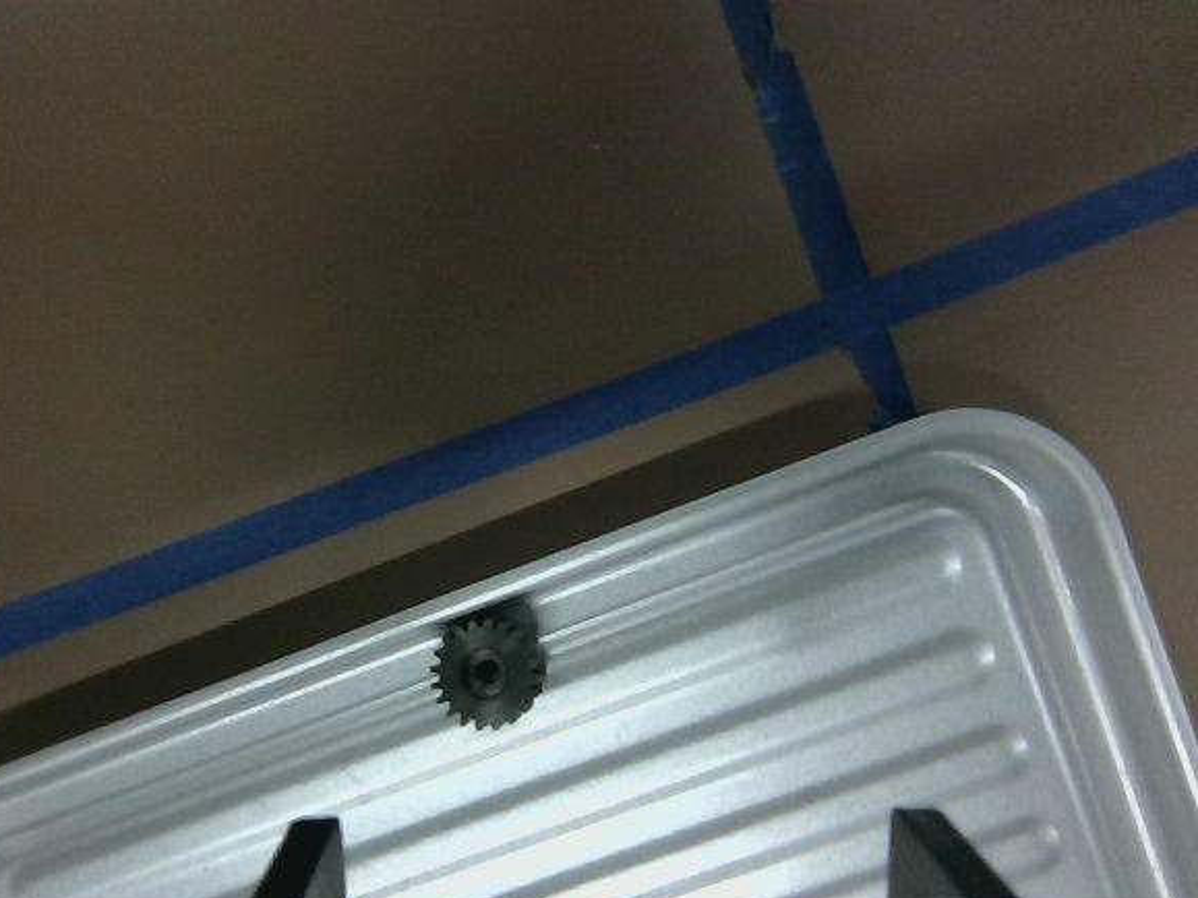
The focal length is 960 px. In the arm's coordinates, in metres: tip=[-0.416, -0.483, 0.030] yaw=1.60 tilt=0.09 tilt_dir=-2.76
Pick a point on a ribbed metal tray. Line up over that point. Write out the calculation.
Ribbed metal tray: at (901, 619)
Where the gripper would land: (603, 767)
Offset right in the image: about 0.061 m
Offset up in the image: about 0.030 m
Image right, in the arm's axes = (cos(yaw), sin(yaw)) = (cos(1.60), sin(1.60)) = (-0.029, 1.000)
Image up, in the arm's axes = (-sin(yaw), cos(yaw)) = (-1.000, -0.029)
Move = offset right * image right + offset up * image up = 0.061 * (-0.029, 1.000) + 0.030 * (-1.000, -0.029) = (-0.032, 0.060) m
Goal = tip + move = (-0.416, -0.483) + (-0.032, 0.060) = (-0.448, -0.423) m
Distance to move = sqrt((-0.032)^2 + 0.060^2) = 0.068 m
Already lined up (within 0.02 m)? 0.068 >= 0.02, so no
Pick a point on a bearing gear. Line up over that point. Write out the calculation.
Bearing gear: at (491, 663)
Where the gripper would land: (603, 767)
Offset right in the image: about -0.022 m
Offset up in the image: about 0.024 m
Image right, in the arm's axes = (cos(yaw), sin(yaw)) = (cos(1.60), sin(1.60)) = (-0.029, 1.000)
Image up, in the arm's axes = (-sin(yaw), cos(yaw)) = (-1.000, -0.029)
Move = offset right * image right + offset up * image up = -0.022 * (-0.029, 1.000) + 0.024 * (-1.000, -0.029) = (-0.023, -0.023) m
Goal = tip + move = (-0.416, -0.483) + (-0.023, -0.023) = (-0.439, -0.506) m
Distance to move = sqrt((-0.023)^2 + (-0.023)^2) = 0.033 m
Already lined up (within 0.02 m)? 0.033 >= 0.02, so no
